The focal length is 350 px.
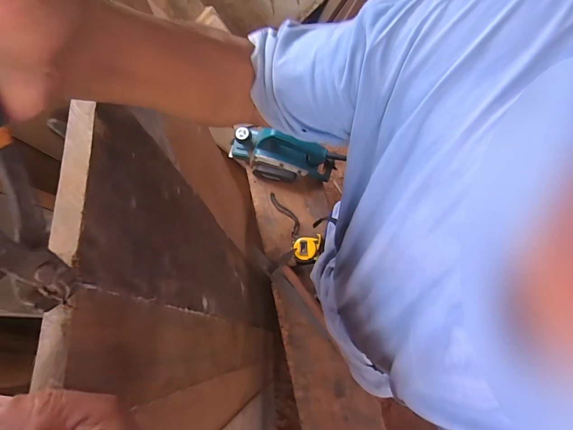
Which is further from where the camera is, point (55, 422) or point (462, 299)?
point (462, 299)

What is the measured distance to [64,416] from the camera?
0.604 ft

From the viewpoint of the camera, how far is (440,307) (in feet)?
0.841

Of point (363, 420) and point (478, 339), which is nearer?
point (478, 339)

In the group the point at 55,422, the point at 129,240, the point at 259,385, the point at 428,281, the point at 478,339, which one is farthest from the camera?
the point at 259,385

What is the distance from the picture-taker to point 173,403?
35.6 cm

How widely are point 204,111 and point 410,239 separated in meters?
0.208

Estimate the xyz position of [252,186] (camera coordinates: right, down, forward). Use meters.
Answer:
(-0.090, -0.074, 0.914)

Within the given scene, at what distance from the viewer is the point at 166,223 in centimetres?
38.6

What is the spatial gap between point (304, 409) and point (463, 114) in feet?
2.463

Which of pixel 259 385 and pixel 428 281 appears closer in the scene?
pixel 428 281

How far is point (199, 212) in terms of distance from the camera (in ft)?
1.731

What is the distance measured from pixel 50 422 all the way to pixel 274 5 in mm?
1582

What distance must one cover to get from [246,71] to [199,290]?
299 mm

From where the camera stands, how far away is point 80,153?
0.830 feet

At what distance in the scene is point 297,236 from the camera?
2.752 ft

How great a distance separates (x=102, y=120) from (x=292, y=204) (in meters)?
0.621

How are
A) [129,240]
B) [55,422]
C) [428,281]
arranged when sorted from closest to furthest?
1. [55,422]
2. [428,281]
3. [129,240]

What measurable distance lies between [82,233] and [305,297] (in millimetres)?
637

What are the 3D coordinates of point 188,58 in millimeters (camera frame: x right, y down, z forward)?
(-76, -121, 268)

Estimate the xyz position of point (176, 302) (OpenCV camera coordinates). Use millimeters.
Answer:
(-123, 98, 388)

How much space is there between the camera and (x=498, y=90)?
0.653 ft

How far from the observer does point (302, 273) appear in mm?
842
